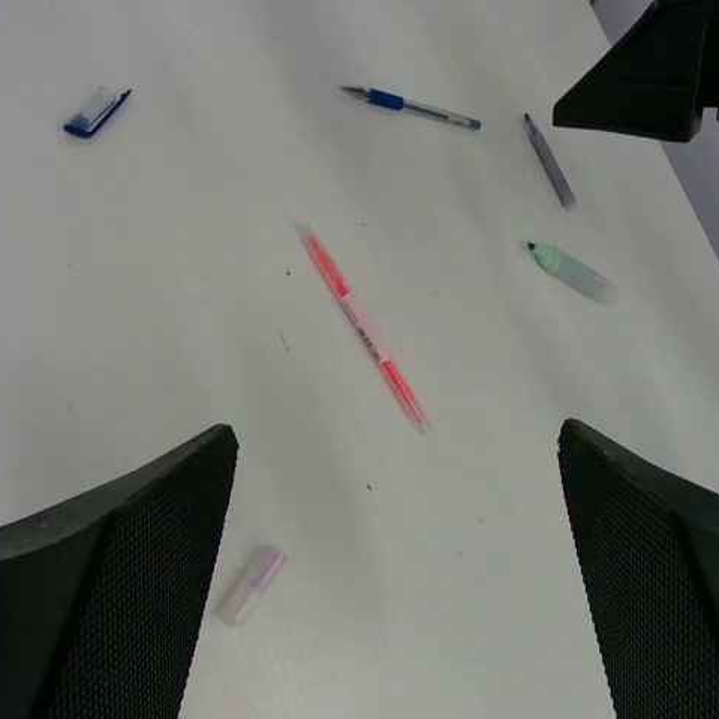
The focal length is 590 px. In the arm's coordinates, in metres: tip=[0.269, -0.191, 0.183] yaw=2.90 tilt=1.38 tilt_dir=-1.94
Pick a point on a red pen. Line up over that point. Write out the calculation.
Red pen: at (352, 307)
Spot straight below the gripper: (207, 539)
Error right in the picture ≈ 0.068 m
Error up in the picture ≈ 0.147 m
Picture right, in the arm's axes = (cos(yaw), sin(yaw)) = (cos(2.90), sin(2.90)) = (-0.971, 0.239)
Picture up, in the arm's axes = (-sin(yaw), cos(yaw)) = (-0.239, -0.971)
Move = error right · picture right + error up · picture up = 0.068 · (-0.971, 0.239) + 0.147 · (-0.239, -0.971) = (-0.101, -0.126) m
New position = tip + move = (0.269, -0.191) + (-0.101, -0.126) = (0.168, -0.317) m
Length of the move = √((-0.101)² + (-0.126)²) = 0.161 m
Lined up to begin with (within 0.02 m)? 0.161 ≥ 0.02, so no
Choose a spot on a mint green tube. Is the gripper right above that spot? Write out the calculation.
Mint green tube: at (551, 258)
Spot straight below the gripper: (207, 539)
Error right in the picture ≈ 0.248 m
Error up in the picture ≈ 0.250 m
Picture right, in the arm's axes = (cos(yaw), sin(yaw)) = (cos(2.90), sin(2.90)) = (-0.971, 0.239)
Picture up, in the arm's axes = (-sin(yaw), cos(yaw)) = (-0.239, -0.971)
Move = error right · picture right + error up · picture up = 0.248 · (-0.971, 0.239) + 0.250 · (-0.239, -0.971) = (-0.301, -0.183) m
New position = tip + move = (0.269, -0.191) + (-0.301, -0.183) = (-0.032, -0.374) m
Length of the move = √((-0.301)² + (-0.183)²) = 0.352 m
Lined up (within 0.02 m)? 0.352 ≥ 0.02, so no
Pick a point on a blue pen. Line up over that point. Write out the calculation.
Blue pen: at (369, 96)
Spot straight below the gripper: (207, 539)
Error right in the picture ≈ 0.071 m
Error up in the picture ≈ 0.335 m
Picture right, in the arm's axes = (cos(yaw), sin(yaw)) = (cos(2.90), sin(2.90)) = (-0.971, 0.239)
Picture up, in the arm's axes = (-sin(yaw), cos(yaw)) = (-0.239, -0.971)
Move = error right · picture right + error up · picture up = 0.071 · (-0.971, 0.239) + 0.335 · (-0.239, -0.971) = (-0.149, -0.308) m
New position = tip + move = (0.269, -0.191) + (-0.149, -0.308) = (0.120, -0.499) m
Length of the move = √((-0.149)² + (-0.308)²) = 0.342 m
Lined up to begin with (within 0.02 m)? 0.342 ≥ 0.02, so no
